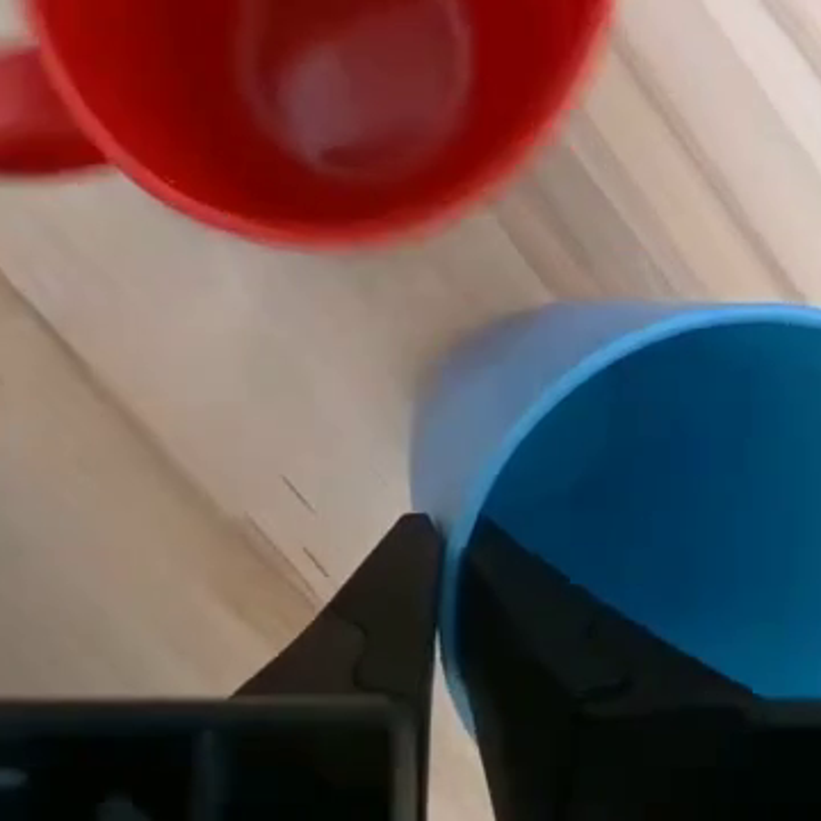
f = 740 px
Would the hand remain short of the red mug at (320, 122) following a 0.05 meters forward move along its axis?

Yes

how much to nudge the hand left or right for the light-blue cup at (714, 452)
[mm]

right by 58

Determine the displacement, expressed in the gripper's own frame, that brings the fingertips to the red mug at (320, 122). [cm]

left by 2.8; up by 6.0; forward by 11.4

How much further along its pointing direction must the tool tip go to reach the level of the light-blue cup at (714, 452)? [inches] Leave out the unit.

1.7

